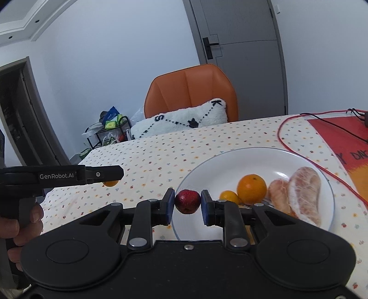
Less than 10 cm between the lens and the white plate near (207, 166)? Yes or no? Answer: no
Distance of the small red fruit near (187, 201) from camera < 9 cm? Yes or no? Answer: no
Give me the depth of the point at (256, 73). Answer: 154.1 cm
Is it the point at (153, 50) or the point at (219, 83) that's closer to the camera? Answer: the point at (219, 83)
Tell me the distance between the camera and the point at (84, 155). Answer: 200.8 cm
Give me the range from the camera to the point at (90, 31). Answer: 145.6 cm
